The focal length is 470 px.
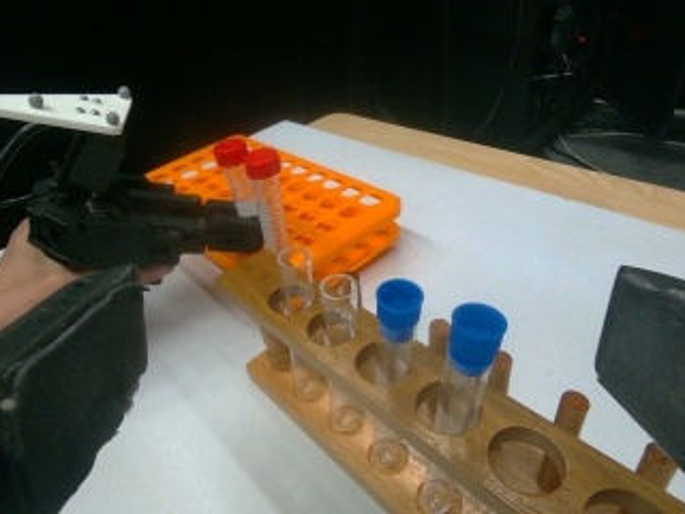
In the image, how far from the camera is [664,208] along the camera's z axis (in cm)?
41.7

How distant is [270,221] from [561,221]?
0.245m

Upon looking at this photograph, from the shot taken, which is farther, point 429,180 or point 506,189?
point 429,180

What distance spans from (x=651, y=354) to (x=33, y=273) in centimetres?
29.4

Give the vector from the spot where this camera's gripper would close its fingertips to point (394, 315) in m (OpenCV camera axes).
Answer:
(0.014, 0.011, 0.045)

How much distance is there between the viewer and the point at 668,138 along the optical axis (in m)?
1.735

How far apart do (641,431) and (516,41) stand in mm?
1356

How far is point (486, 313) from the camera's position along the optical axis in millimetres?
146

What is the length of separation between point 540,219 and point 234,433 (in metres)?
0.293

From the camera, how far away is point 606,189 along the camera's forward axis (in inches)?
17.85

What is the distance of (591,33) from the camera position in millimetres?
1781

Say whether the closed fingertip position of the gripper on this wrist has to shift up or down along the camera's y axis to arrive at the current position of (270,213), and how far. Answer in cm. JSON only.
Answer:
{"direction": "up", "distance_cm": 3.6}

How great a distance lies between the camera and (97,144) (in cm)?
23.8

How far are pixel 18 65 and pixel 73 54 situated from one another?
0.111 metres

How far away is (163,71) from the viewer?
3.501ft

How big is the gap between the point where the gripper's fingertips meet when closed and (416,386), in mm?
76

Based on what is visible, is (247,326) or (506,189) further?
(506,189)

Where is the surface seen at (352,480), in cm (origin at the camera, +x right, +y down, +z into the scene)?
(0.5, 11.4, 23.6)

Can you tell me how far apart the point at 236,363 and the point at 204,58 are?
106.0 centimetres

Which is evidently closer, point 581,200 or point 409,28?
point 581,200

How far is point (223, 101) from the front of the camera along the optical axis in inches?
48.91

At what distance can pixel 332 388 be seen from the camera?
240 mm

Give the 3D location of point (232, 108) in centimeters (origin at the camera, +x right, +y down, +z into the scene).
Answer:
(-30.6, -41.2, 127.1)

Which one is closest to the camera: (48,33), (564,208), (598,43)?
(564,208)

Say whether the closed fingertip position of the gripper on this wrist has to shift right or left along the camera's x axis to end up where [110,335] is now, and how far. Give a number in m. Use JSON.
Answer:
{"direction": "left", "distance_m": 0.041}

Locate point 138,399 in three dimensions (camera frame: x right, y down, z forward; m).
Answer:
(-0.131, 0.091, 0.291)

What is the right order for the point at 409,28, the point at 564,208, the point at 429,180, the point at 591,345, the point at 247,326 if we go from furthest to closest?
the point at 409,28 → the point at 429,180 → the point at 564,208 → the point at 247,326 → the point at 591,345
